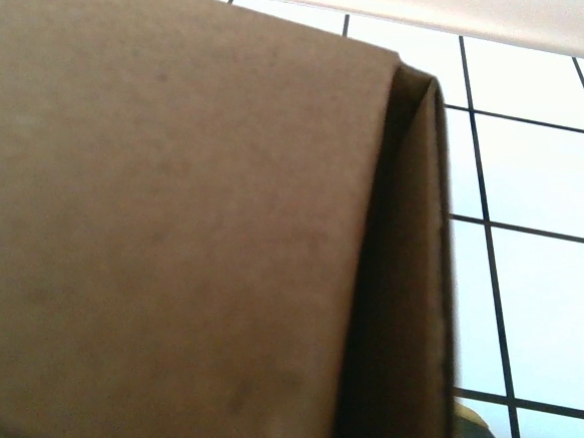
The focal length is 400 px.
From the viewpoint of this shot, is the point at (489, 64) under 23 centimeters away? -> Nope
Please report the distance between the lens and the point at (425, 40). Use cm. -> 33.3 centimeters
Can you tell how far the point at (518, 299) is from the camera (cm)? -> 20.7 centimeters
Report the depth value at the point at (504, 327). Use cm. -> 19.8 centimeters
